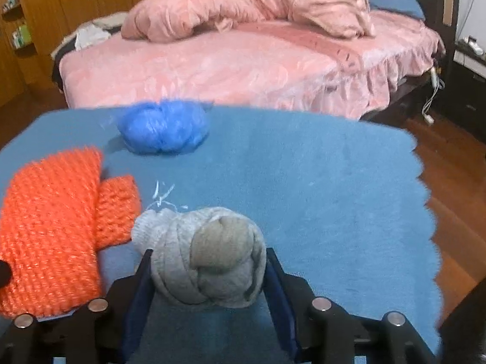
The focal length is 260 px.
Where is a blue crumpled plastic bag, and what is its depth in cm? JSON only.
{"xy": [164, 126], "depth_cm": 23.5}
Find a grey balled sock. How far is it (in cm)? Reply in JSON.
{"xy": [209, 259], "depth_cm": 9.5}
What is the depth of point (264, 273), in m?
0.108
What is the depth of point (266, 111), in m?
0.287
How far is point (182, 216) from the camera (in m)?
0.108
